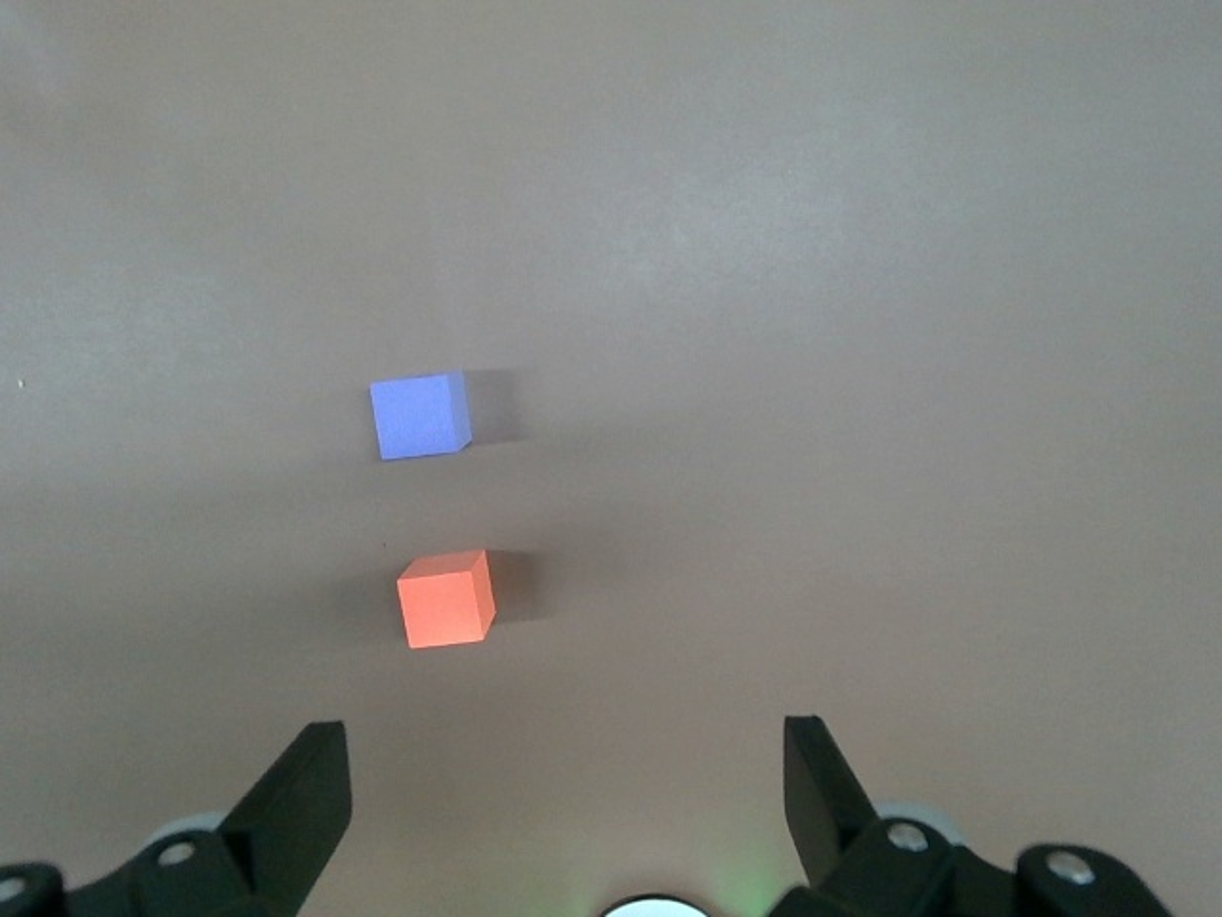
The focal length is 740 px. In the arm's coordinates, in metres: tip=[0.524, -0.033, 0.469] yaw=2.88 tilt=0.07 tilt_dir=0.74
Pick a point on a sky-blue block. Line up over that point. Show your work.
Sky-blue block: pixel (422, 419)
Spot straight below the gripper: (619, 433)
Gap right in the picture ≈ -0.148 m
Gap up in the picture ≈ 0.022 m
Picture right, in the arm's axes = (cos(yaw), sin(yaw)) = (cos(2.88), sin(2.88)) = (-0.966, 0.259)
Picture up, in the arm's axes = (-sin(yaw), cos(yaw)) = (-0.259, -0.966)
Move = gap right × picture right + gap up × picture up = -0.148 × (-0.966, 0.259) + 0.022 × (-0.259, -0.966) = (0.137, -0.060) m
Target = tip + move = (0.524, -0.033) + (0.137, -0.060) = (0.661, -0.093) m
Distance to move = √(0.137² + (-0.060)²) = 0.150 m
Lined up to begin with (within 0.02 m)? 0.150 ≥ 0.02, so no
